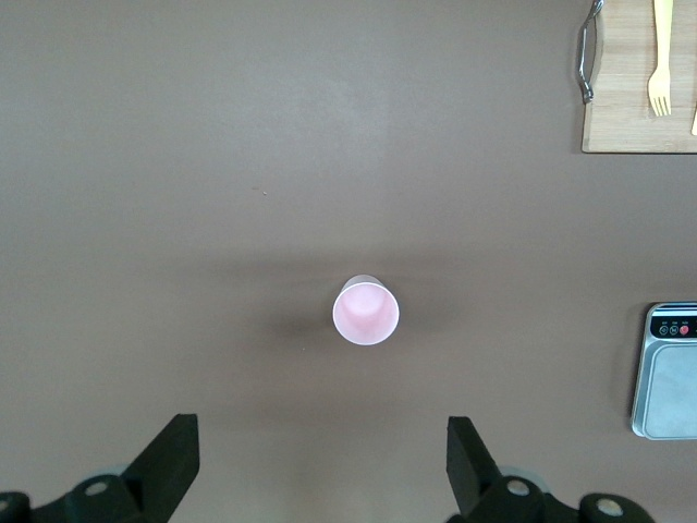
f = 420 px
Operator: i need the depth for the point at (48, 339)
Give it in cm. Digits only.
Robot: 56.7
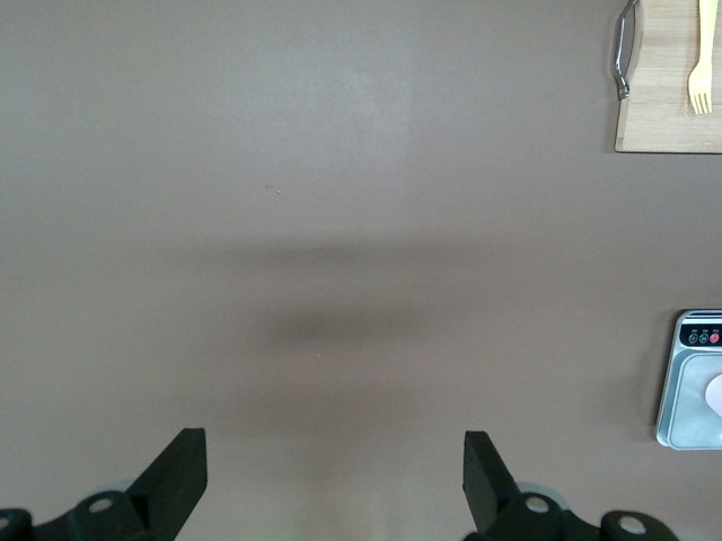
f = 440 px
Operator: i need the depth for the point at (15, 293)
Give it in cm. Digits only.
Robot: 53.9
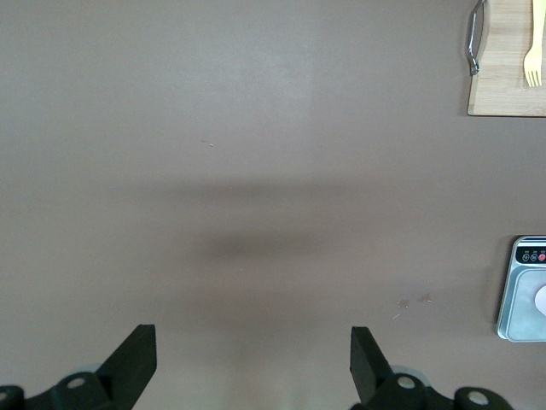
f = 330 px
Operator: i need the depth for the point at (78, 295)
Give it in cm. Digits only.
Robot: 57.3
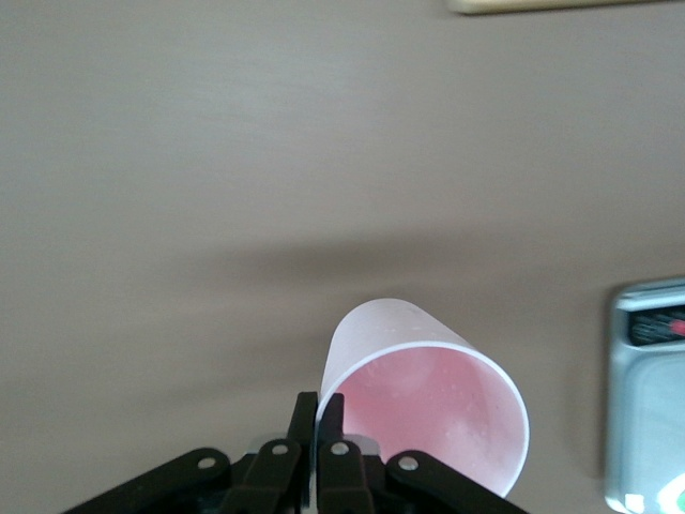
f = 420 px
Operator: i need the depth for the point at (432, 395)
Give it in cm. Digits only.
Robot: 20.6
